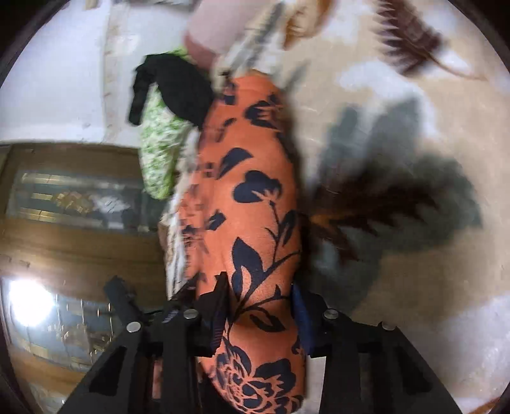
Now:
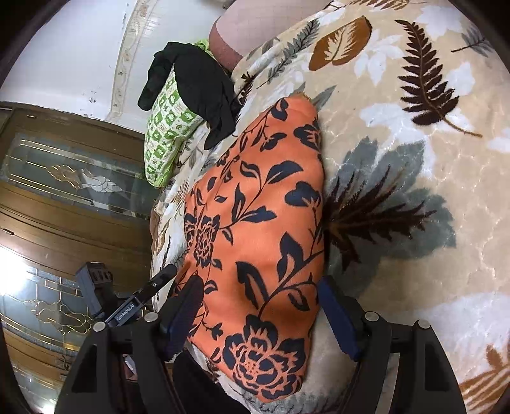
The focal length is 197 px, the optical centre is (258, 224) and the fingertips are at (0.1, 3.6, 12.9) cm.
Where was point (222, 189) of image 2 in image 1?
[197, 196]
